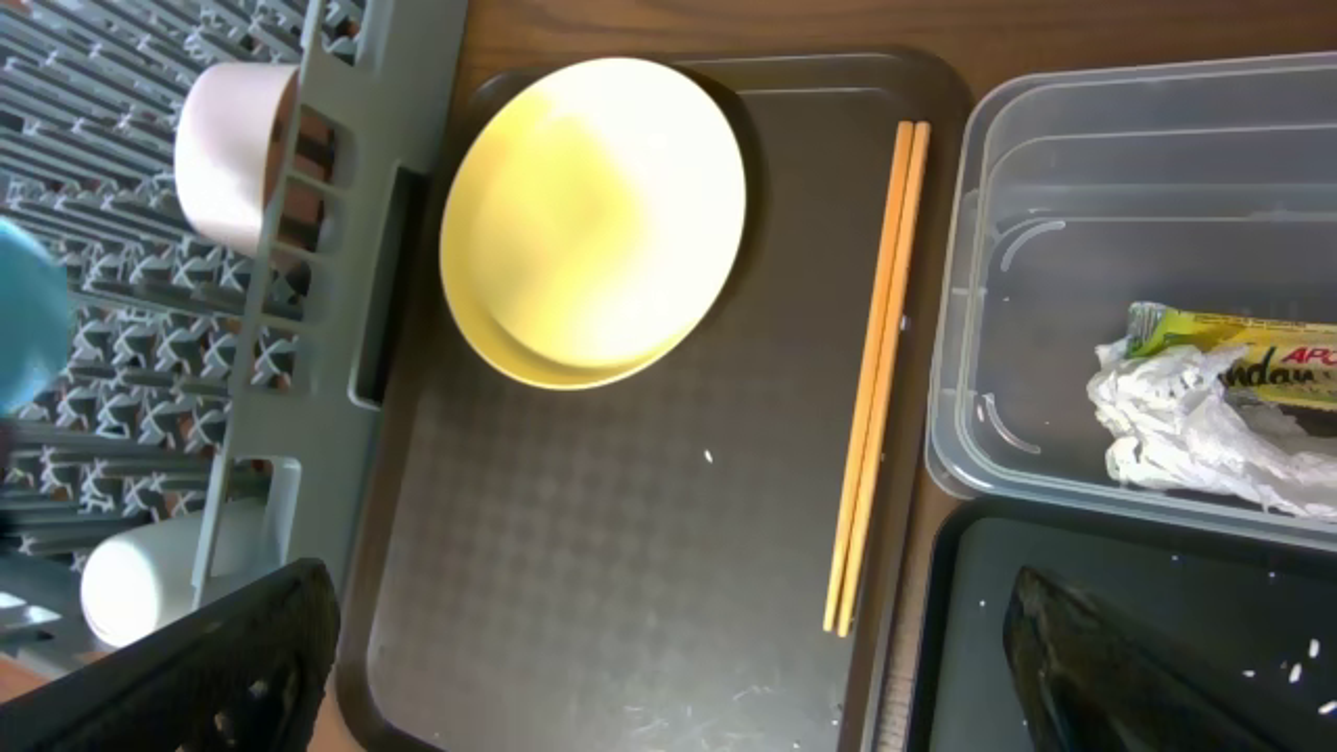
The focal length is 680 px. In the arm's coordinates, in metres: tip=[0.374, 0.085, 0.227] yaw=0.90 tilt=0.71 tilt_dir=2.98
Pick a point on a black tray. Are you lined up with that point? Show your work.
Black tray: at (1227, 598)
Spot straight below the gripper: (859, 537)
Offset right in the picture: about 0.132 m
Offset up in the picture: about -0.019 m
Picture right, in the arm's axes = (cos(yaw), sin(yaw)) = (cos(0.90), sin(0.90)) = (0.622, 0.783)
Picture up, in the arm's axes = (-sin(yaw), cos(yaw)) = (-0.783, 0.622)
Move = offset right * picture right + offset up * picture up = 0.132 * (0.622, 0.783) + (-0.019) * (-0.783, 0.622) = (0.097, 0.092) m
Target = tip + move = (0.374, 0.085) + (0.097, 0.092) = (0.471, 0.177) m
Length of the move = sqrt(0.097^2 + 0.092^2) = 0.134 m
Lined up (within 0.02 m)? 0.134 >= 0.02, so no
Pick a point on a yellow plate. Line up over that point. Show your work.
Yellow plate: at (592, 226)
Spot straight below the gripper: (859, 537)
Offset right in the picture: about -0.139 m
Offset up in the picture: about 0.167 m
Picture right, in the arm's axes = (cos(yaw), sin(yaw)) = (cos(0.90), sin(0.90)) = (0.622, 0.783)
Picture up, in the arm's axes = (-sin(yaw), cos(yaw)) = (-0.783, 0.622)
Move = offset right * picture right + offset up * picture up = -0.139 * (0.622, 0.783) + 0.167 * (-0.783, 0.622) = (-0.217, -0.005) m
Target = tip + move = (0.374, 0.085) + (-0.217, -0.005) = (0.157, 0.080) m
Length of the move = sqrt((-0.217)^2 + (-0.005)^2) = 0.217 m
Already lined up (within 0.02 m)? 0.217 >= 0.02, so no
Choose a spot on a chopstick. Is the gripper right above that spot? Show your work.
Chopstick: at (907, 207)
Spot straight below the gripper: (859, 537)
Offset right in the picture: about 0.029 m
Offset up in the picture: about 0.150 m
Picture right, in the arm's axes = (cos(yaw), sin(yaw)) = (cos(0.90), sin(0.90)) = (0.622, 0.783)
Picture up, in the arm's axes = (-sin(yaw), cos(yaw)) = (-0.783, 0.622)
Move = offset right * picture right + offset up * picture up = 0.029 * (0.622, 0.783) + 0.150 * (-0.783, 0.622) = (-0.099, 0.116) m
Target = tip + move = (0.374, 0.085) + (-0.099, 0.116) = (0.275, 0.201) m
Length of the move = sqrt((-0.099)^2 + 0.116^2) = 0.153 m
Lined up (within 0.02 m)? 0.153 >= 0.02, so no
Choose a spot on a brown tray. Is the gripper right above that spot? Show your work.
Brown tray: at (588, 581)
Spot straight below the gripper: (859, 537)
Offset right in the picture: about -0.137 m
Offset up in the picture: about -0.027 m
Picture right, in the arm's axes = (cos(yaw), sin(yaw)) = (cos(0.90), sin(0.90)) = (0.622, 0.783)
Picture up, in the arm's axes = (-sin(yaw), cos(yaw)) = (-0.783, 0.622)
Move = offset right * picture right + offset up * picture up = -0.137 * (0.622, 0.783) + (-0.027) * (-0.783, 0.622) = (-0.064, -0.124) m
Target = tip + move = (0.374, 0.085) + (-0.064, -0.124) = (0.310, -0.039) m
Length of the move = sqrt((-0.064)^2 + (-0.124)^2) = 0.140 m
Lined up (within 0.02 m)? 0.140 >= 0.02, so no
